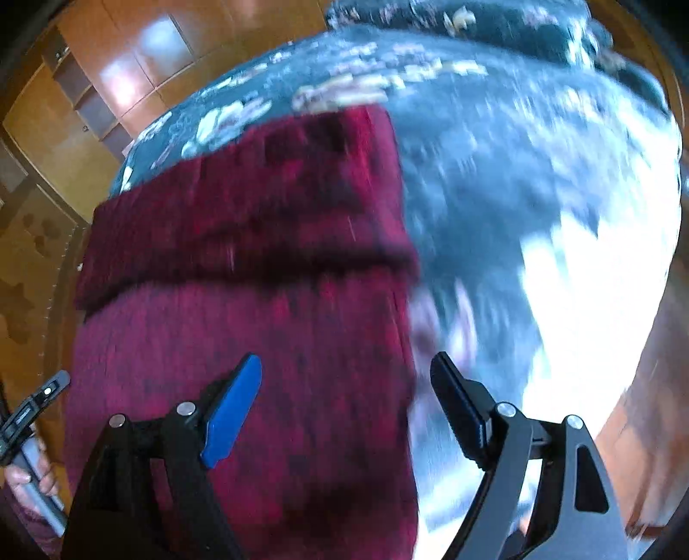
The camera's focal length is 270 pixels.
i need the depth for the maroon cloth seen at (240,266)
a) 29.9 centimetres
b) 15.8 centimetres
b) 15.8 centimetres
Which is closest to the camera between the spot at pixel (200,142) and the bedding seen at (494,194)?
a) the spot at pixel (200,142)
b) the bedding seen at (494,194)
b) the bedding seen at (494,194)
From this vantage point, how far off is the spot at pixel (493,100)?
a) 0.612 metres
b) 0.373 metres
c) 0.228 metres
c) 0.228 metres
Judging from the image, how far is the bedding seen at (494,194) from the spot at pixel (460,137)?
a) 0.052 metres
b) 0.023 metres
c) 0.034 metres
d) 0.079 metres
d) 0.079 metres
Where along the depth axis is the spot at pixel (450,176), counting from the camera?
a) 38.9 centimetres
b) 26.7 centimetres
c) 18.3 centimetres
c) 18.3 centimetres
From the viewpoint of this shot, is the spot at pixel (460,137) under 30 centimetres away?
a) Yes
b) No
a) Yes
